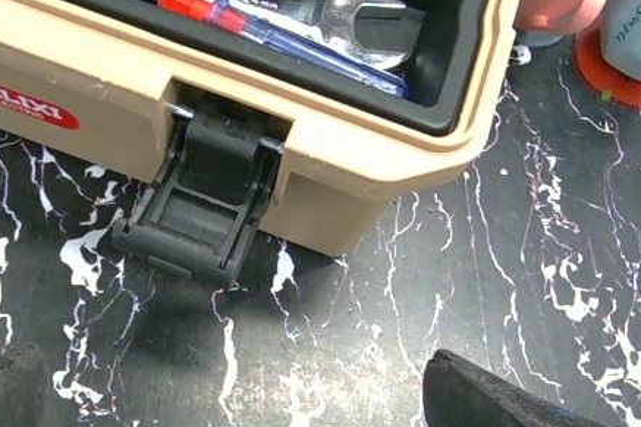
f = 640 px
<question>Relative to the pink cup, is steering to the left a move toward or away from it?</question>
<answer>Away from.</answer>
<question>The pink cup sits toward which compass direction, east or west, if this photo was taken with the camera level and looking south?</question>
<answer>West.</answer>
